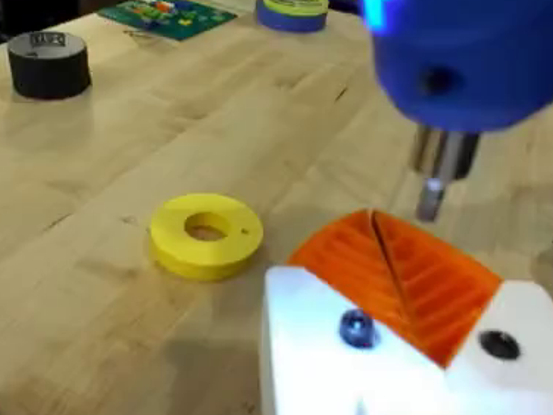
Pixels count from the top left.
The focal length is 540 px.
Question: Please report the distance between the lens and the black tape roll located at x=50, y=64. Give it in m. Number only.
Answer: 0.559

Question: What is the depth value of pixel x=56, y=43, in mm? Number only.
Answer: 599

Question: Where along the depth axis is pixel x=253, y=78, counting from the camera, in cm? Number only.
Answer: 70.2

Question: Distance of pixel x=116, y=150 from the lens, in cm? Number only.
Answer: 51.8

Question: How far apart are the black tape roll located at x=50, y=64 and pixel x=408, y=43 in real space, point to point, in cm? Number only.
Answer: 55.7

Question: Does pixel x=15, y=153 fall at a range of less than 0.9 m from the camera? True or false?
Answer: True.

